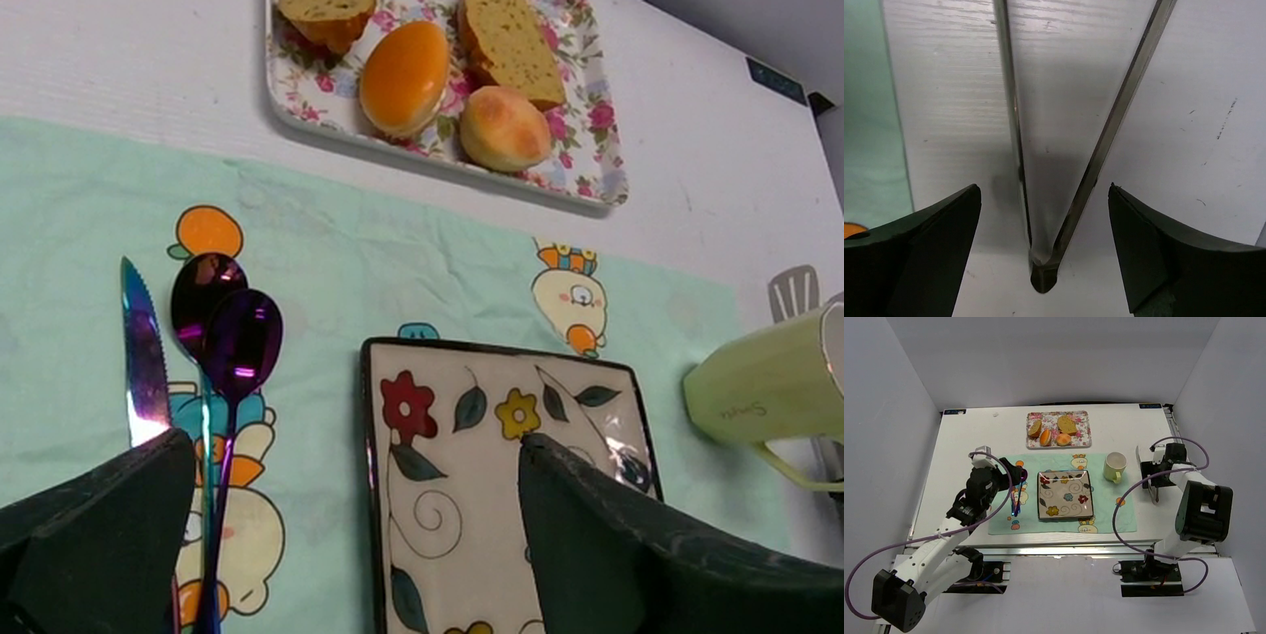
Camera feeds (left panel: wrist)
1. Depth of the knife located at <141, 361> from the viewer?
30.5 centimeters
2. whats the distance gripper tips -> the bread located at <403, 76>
30.1 centimeters
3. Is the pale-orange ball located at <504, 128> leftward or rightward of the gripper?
right
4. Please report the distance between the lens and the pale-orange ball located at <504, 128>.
41.3 centimeters
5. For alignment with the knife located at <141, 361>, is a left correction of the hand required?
yes
